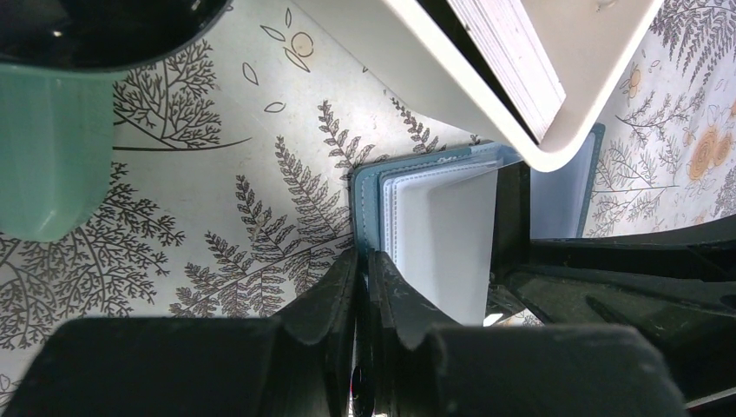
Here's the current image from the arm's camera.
**Question:** What's the z-distance of the point at (49,123) from the camera in millimetres? No need to be exact. Just the number.
**Answer:** 72

**Question:** Estimate the camera's range to the point at (147,231). [millimetres] No need to be exact. Just the number.
**Answer:** 111

**Question:** What's the distance to the point at (23,241) from the camera position in millimetres? No need to be exact. Just the number.
**Answer:** 96

**Question:** Can you tell how far the point at (444,236) is from the camera in millimetres? No need to be exact. Just the number.
**Answer:** 164

